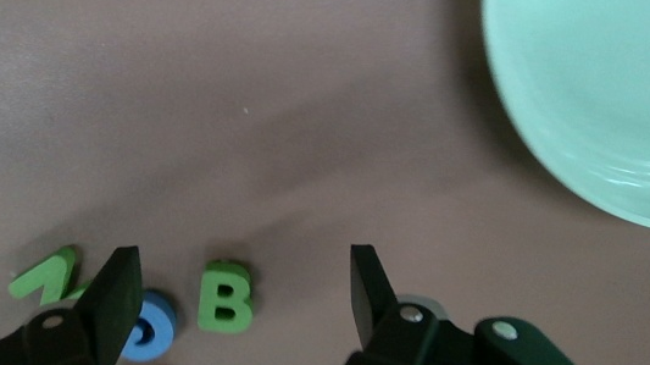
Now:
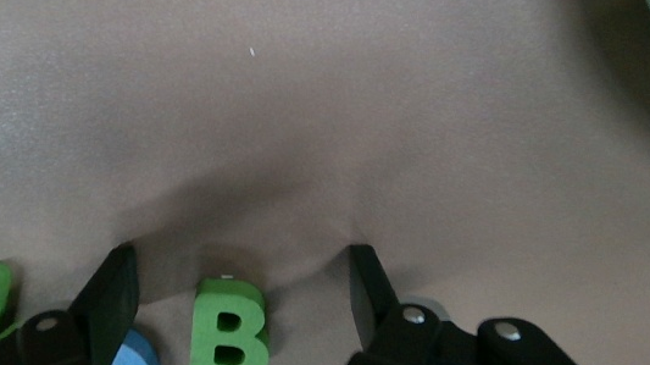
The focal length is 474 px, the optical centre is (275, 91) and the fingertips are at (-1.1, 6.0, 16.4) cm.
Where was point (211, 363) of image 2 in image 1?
[212, 318]
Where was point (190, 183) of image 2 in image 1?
[199, 187]
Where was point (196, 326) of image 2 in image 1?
[203, 293]
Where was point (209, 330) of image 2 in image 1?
[211, 296]
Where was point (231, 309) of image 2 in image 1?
[226, 282]
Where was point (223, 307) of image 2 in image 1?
[221, 281]
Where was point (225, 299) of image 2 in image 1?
[222, 276]
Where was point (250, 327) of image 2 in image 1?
[239, 295]
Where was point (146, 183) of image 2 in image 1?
[166, 186]
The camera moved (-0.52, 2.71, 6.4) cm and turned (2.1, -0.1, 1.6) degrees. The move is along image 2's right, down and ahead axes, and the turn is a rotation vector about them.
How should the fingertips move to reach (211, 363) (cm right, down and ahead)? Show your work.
Match in image 1: (212, 318)
Lens distortion: small
Corrected for the turn = (212, 318) rotated by (-2.1, 0.1, -1.6) degrees = (218, 341)
Shift in y = 341 - 363 = -22 px
Pixels from centre = 341 - 91 = 250 px
Depth = (focal length * move down - pixels from centre * move ahead) / shift = (474 * 2.71 - 250 * 6.4) / (-22) = (1284.54 - 1600) / (-22) = -315.46 / (-22) = 14.3 cm
Right of the camera = (x - centre x) * depth / focal length = (211 - 275) * 14.3 / 474 = -1.9 cm
Down from the camera = (y - centre y) * depth / focal length = (363 - 91) * 14.3 / 474 = 8.2 cm
Offset = (right, down, depth) - fingertips = (-1.9, 8.2, 14.3) - (-1.1, 6.0, 16.4) = (-0.8, 2.2, -2.1) cm
Between the fingers? no
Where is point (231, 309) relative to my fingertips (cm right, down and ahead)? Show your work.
Match in image 1: (226, 282)
Lens distortion: small
Corrected for the turn = (226, 282) rotated by (-2.1, 0.1, -1.6) degrees = (232, 304)
Shift in y = 304 - 309 = -5 px, too small to triangulate
Estimated depth ~ 14.5 cm
Right of the camera = (x - centre x) * depth / focal length = (231 - 275) * 14.5 / 474 = -1.3 cm
Down from the camera = (y - centre y) * depth / focal length = (309 - 91) * 14.5 / 474 = 6.7 cm
Offset = (right, down, depth) - fingertips = (-1.3, 6.7, 14.5) - (-1.1, 6.0, 16.4) = (-0.2, 0.7, -1.9) cm
Between the fingers? yes
